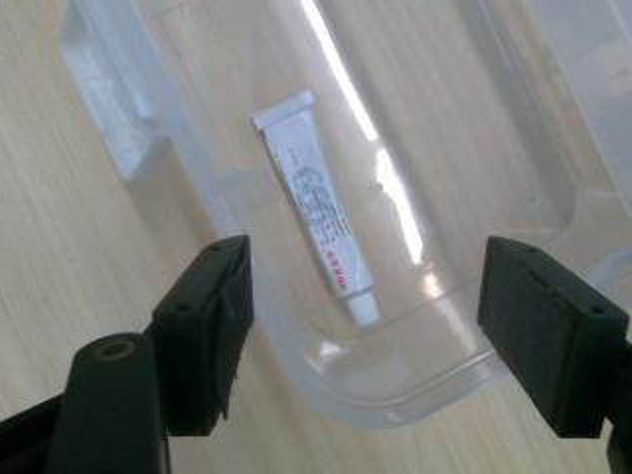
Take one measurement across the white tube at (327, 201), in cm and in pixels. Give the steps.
Actual size ~ 12.8 cm
Opposite edges: (280, 103), (379, 310)
Apparent size = sqrt((379 - 280)**2 + (310 - 103)**2) = 229 px
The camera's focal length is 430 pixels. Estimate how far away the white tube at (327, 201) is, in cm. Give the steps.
Depth = focal length * actual size / apparent size = 430 * 12.8 / 229 = 24.0 cm
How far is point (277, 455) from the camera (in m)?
0.243
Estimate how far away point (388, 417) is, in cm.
13.7
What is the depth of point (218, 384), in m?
0.074
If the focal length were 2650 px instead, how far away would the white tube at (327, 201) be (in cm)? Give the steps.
Depth = focal length * actual size / apparent size = 2650 * 12.8 / 229 = 148.1 cm
